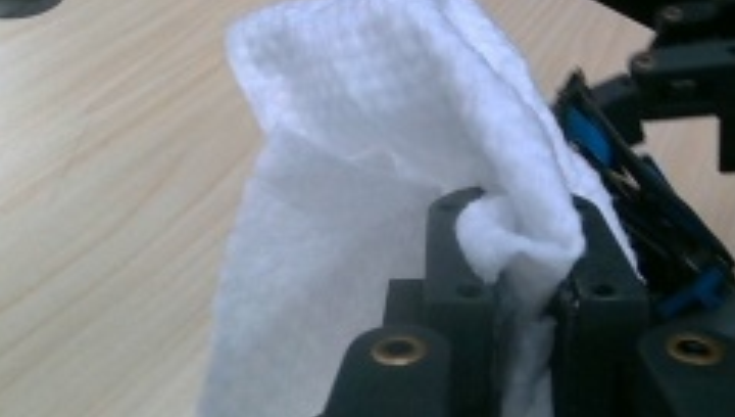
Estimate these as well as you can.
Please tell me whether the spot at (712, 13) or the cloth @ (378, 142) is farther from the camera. the spot at (712, 13)
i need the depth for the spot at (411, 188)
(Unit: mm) roughly 130 millimeters
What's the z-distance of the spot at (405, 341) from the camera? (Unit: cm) roughly 7.4 centimeters
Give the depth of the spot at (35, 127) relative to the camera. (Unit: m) roughly 0.298 meters
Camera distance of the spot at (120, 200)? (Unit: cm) roughly 28.0 centimeters
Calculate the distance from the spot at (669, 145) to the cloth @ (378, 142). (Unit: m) roughly 0.277 meters
